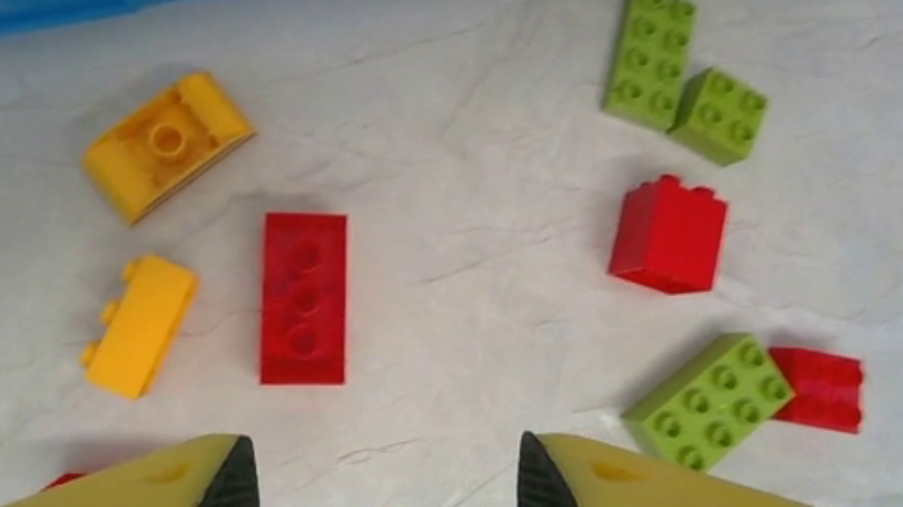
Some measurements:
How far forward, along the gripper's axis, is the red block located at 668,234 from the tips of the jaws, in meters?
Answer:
0.189 m
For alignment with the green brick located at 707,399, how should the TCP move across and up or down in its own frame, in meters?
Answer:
Right: 0.131 m, down: 0.130 m
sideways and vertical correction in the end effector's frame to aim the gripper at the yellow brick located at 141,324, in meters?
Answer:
Left: 0.084 m, down: 0.079 m
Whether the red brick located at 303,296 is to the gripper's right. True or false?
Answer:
False
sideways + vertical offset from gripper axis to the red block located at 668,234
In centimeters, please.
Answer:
Right: 11.5 cm, down: 7.1 cm
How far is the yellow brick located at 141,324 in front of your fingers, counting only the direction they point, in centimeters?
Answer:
14.1 cm
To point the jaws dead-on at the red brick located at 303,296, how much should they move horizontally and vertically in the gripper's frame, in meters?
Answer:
Left: 0.030 m, down: 0.083 m
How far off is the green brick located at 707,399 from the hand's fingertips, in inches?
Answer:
9.6 in
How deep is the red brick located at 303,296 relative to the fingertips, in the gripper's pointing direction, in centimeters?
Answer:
16.4 cm
